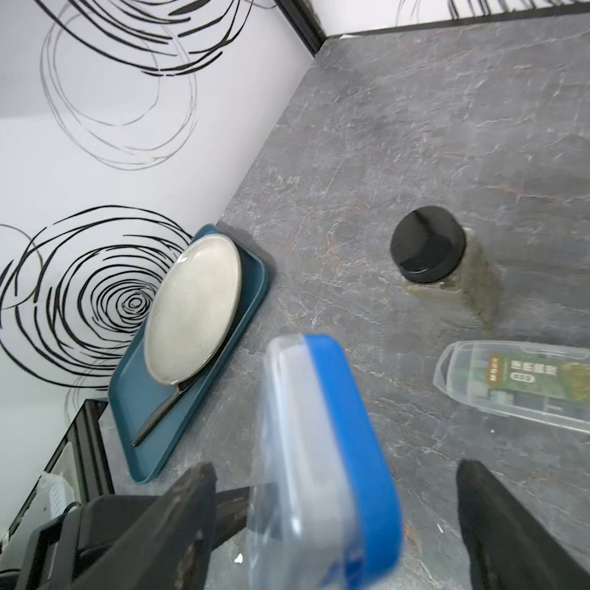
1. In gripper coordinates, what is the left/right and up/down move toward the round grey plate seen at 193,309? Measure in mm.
208 left, 157 down
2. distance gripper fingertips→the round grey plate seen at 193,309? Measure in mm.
438
